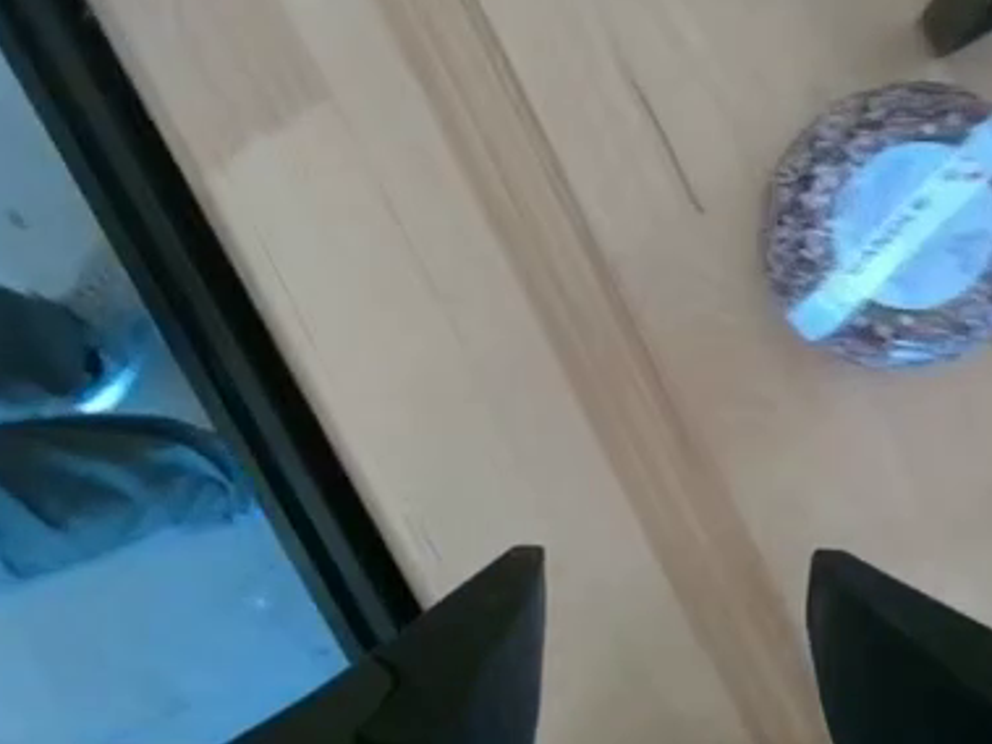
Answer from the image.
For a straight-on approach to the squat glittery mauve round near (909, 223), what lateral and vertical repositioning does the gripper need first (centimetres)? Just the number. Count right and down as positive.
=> +5.2, -3.6
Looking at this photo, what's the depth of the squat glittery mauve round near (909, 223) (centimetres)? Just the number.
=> 17.5
